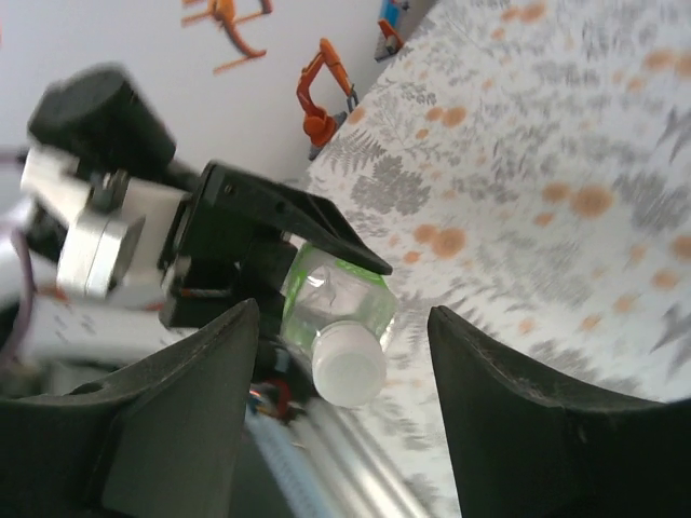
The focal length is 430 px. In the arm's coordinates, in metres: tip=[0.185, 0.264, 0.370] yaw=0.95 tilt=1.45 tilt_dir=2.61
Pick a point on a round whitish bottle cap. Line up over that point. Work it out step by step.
Round whitish bottle cap: pixel (349, 360)
Spot straight below the gripper: (566, 440)
Gap right in the picture ≈ -0.022 m
Gap up in the picture ≈ -0.005 m (as if seen from straight overhead; perspective puts the point's pixel above the landing spot)
Picture right, in the arm's axes = (cos(yaw), sin(yaw)) = (cos(0.95), sin(0.95)) = (0.582, 0.813)
Picture up, in the arm's axes = (-sin(yaw), cos(yaw)) = (-0.813, 0.582)
Move = gap right * picture right + gap up * picture up = -0.022 * (0.582, 0.813) + (-0.005) * (-0.813, 0.582) = (-0.009, -0.021) m
Target = tip + move = (0.185, 0.264) + (-0.009, -0.021) = (0.176, 0.243) m
Distance to move = sqrt((-0.009)^2 + (-0.021)^2) = 0.023 m
Lined up before moving (within 0.02 m)? 0.023 >= 0.02, so no
